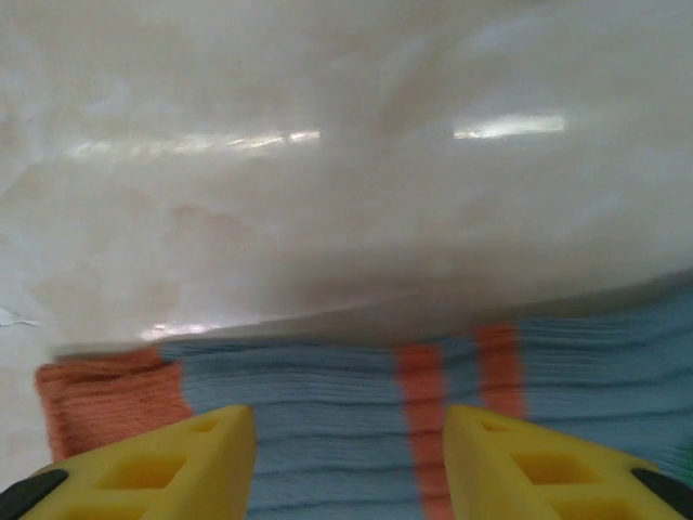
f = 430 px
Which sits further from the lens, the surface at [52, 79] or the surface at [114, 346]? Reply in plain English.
From the camera's viewpoint, the farther of the surface at [114, 346] and the surface at [52, 79] is the surface at [114, 346].
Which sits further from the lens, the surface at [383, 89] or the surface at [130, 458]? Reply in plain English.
From the camera's viewpoint, the farther of the surface at [130, 458] and the surface at [383, 89] is the surface at [383, 89].
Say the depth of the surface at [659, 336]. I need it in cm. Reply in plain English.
Along the camera's viewing axis, the surface at [659, 336] is 9.9 cm out.
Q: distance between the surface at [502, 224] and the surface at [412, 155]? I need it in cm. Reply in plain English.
The surface at [502, 224] and the surface at [412, 155] sit about 2.8 cm from each other.
